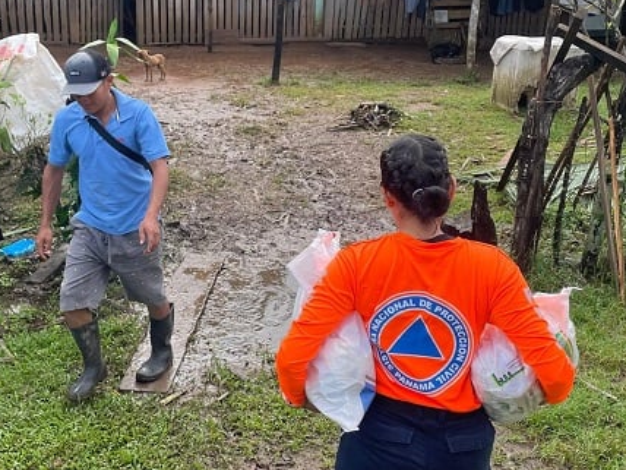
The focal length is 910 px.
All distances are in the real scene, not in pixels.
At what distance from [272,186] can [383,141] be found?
1954 millimetres

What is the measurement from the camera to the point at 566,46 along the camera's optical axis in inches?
207

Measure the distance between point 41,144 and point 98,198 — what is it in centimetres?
177

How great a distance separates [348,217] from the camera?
700cm

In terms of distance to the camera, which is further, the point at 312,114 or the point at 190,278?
the point at 312,114

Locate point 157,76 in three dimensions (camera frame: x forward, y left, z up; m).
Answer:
(12.64, 2.19, 2.22)

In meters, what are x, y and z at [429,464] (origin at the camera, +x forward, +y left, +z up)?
(2.17, -0.28, -0.54)

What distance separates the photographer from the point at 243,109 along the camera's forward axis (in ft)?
35.6

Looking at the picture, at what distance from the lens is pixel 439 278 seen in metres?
2.16

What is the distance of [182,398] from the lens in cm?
432

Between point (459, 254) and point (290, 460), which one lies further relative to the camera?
point (290, 460)

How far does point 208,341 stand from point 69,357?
2.49ft

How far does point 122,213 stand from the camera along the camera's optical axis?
13.3ft

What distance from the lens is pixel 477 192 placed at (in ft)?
15.9

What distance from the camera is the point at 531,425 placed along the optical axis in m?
4.09

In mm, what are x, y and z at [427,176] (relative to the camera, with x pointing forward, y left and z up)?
(2137, -270, 138)

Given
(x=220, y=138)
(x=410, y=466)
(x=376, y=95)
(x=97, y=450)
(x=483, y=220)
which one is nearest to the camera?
(x=410, y=466)

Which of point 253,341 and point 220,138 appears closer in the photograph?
point 253,341

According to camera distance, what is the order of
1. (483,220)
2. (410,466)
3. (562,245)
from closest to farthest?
(410,466), (483,220), (562,245)

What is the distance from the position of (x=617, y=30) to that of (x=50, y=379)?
12.5 feet

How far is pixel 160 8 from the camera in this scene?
15.2m

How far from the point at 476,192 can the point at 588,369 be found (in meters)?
1.07

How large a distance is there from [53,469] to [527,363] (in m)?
2.28
